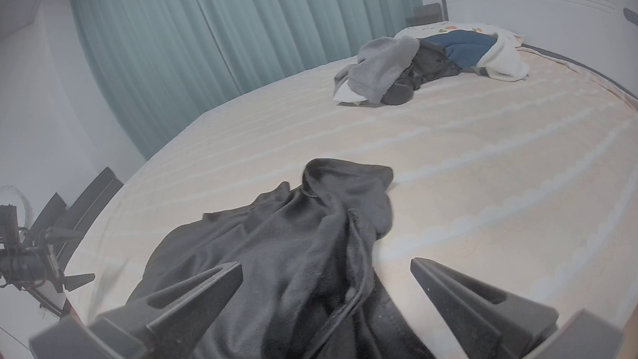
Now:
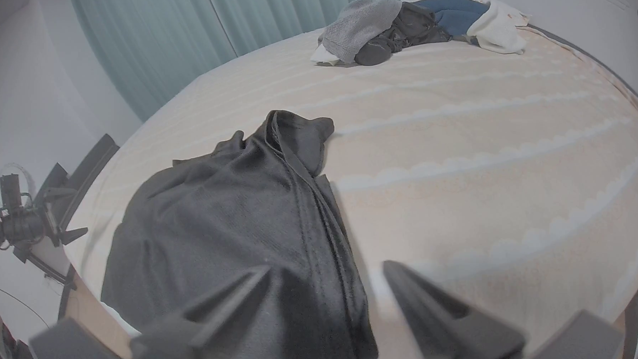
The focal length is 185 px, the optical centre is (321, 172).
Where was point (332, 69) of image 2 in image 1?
[359, 109]
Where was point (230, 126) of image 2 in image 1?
[261, 172]
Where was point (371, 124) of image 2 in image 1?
[426, 171]
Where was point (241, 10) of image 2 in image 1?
[244, 47]
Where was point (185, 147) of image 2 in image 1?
[208, 194]
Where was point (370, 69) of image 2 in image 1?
[399, 109]
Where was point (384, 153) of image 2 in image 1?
[450, 201]
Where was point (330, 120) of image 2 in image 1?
[388, 169]
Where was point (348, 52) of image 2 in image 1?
[377, 93]
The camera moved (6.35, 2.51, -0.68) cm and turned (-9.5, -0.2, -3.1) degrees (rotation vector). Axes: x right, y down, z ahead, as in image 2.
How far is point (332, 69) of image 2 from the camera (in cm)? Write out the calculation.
Same point in image 1: (359, 109)
Lens distortion: too large to triangulate
Depth by eye ≈ 33.9 cm
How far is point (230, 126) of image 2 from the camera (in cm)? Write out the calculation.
Same point in image 1: (261, 172)
Lens distortion: too large to triangulate
Depth by eye ≈ 29.0 cm
